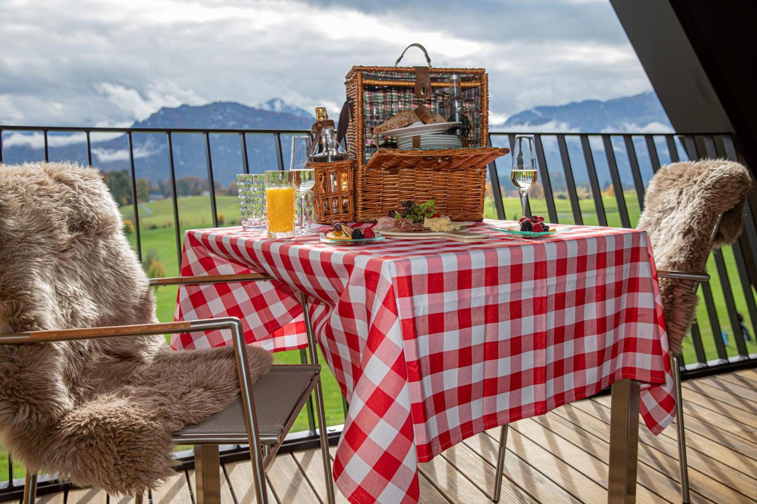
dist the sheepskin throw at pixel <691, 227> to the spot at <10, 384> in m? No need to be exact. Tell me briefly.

About 1.8 m, straight-line.

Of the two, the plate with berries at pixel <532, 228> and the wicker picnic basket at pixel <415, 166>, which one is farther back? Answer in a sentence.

The more distant is the wicker picnic basket.

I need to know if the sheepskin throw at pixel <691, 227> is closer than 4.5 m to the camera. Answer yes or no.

yes

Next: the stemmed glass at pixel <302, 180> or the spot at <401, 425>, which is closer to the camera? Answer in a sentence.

Pretty sure it's the spot at <401, 425>.

